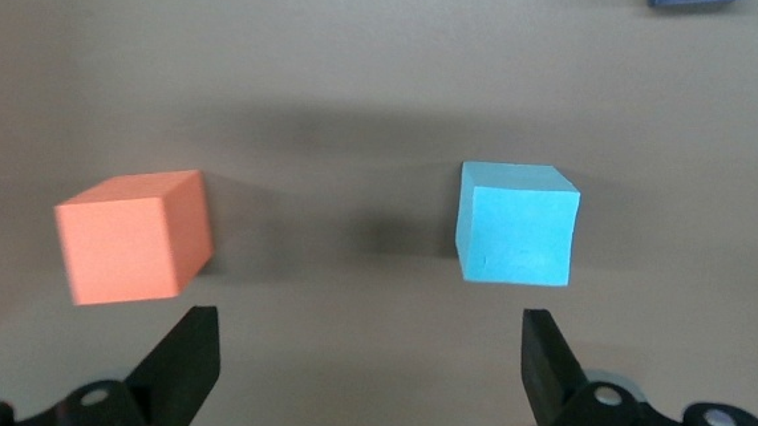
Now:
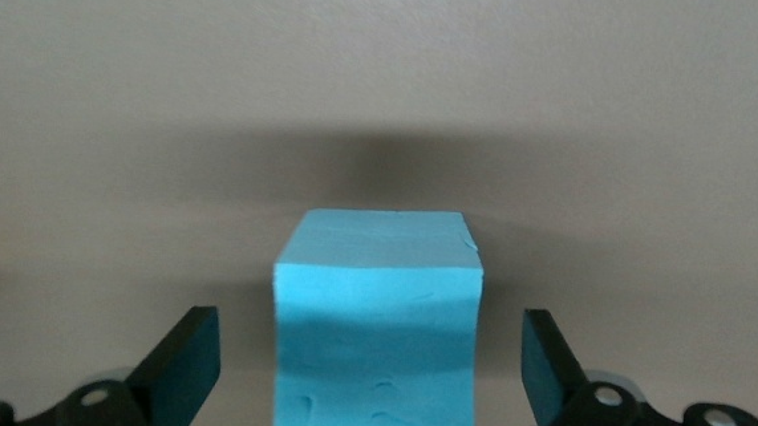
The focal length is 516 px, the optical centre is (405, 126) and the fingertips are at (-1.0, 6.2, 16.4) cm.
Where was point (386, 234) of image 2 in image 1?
[518, 174]
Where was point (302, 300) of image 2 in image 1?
[484, 206]
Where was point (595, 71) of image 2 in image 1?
[639, 85]
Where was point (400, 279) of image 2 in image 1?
[536, 196]
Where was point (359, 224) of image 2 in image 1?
[498, 170]
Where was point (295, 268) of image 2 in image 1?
[482, 189]
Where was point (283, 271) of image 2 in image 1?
[476, 190]
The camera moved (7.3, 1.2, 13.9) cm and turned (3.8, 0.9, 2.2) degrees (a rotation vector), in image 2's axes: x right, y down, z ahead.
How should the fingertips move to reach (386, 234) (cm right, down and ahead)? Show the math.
Same point in image 1: (518, 174)
Lens distortion: small
Without the rotation = (518, 174) rotated by (-3.8, -0.9, -2.2) degrees = (513, 204)
Shift in x = 513 - 386 = 127 px
Pixels from centre = 513 - 405 = 108 px
Depth = (focal length · move right - pixels from centre · move ahead) / shift = (516 · 7.3 - 108 · 13.9) / 127 = (3766.8 - 1501.2) / 127 = 2265.6 / 127 = 17.8 cm
Right of the camera = (x - centre x) · depth / focal length = (386 - 405) · 17.8 / 516 = -0.7 cm
Down from the camera = (y - centre y) · depth / focal length = (234 - 126) · 17.8 / 516 = 3.7 cm
From the fingertips = (right, down, depth) - fingertips = (-0.7, 3.7, 17.8) - (-1.0, 6.2, 16.4) = (0.3, -2.5, 1.4) cm
Would closing now pinch that exact spot? no
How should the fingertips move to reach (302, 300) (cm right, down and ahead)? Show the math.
Same point in image 1: (484, 206)
Lens distortion: small
Without the rotation = (484, 206) rotated by (-3.8, -0.9, -2.2) degrees = (480, 238)
Shift in x = 480 - 302 = 178 px
Pixels from centre = 480 - 405 = 75 px
Depth = (focal length · move right - pixels from centre · move ahead) / shift = (516 · 7.3 - 75 · 13.9) / 178 = (3766.8 - 1042.5) / 178 = 2724.3 / 178 = 15.3 cm
Right of the camera = (x - centre x) · depth / focal length = (302 - 405) · 15.3 / 516 = -3.1 cm
Down from the camera = (y - centre y) · depth / focal length = (300 - 126) · 15.3 / 516 = 5.2 cm
From the fingertips = (right, down, depth) - fingertips = (-3.1, 5.2, 15.3) - (-1.0, 6.2, 16.4) = (-2.1, -1.0, -1.1) cm
Would closing now pinch that exact spot? maybe
